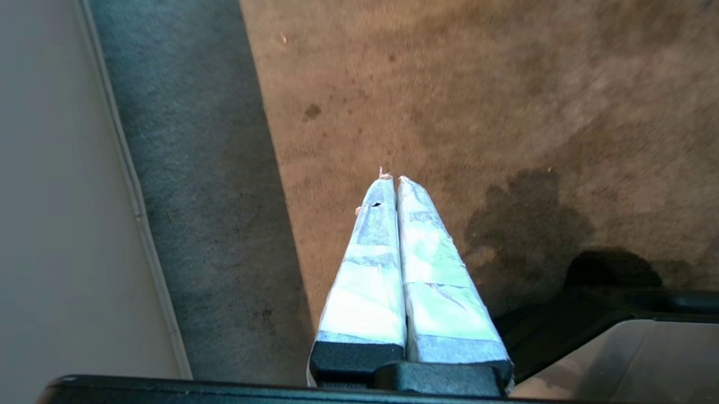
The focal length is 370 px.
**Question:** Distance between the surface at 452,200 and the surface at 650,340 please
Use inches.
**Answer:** 11.7 in

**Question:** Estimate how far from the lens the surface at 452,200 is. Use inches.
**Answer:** 22.1 in

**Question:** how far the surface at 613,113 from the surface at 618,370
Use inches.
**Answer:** 14.9 in

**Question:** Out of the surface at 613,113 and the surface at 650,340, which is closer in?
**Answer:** the surface at 650,340

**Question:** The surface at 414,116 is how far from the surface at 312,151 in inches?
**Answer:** 6.4 in

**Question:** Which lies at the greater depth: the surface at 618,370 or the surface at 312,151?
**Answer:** the surface at 312,151

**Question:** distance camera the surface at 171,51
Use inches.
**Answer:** 21.2 in

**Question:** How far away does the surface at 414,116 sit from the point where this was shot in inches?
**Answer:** 21.4 in

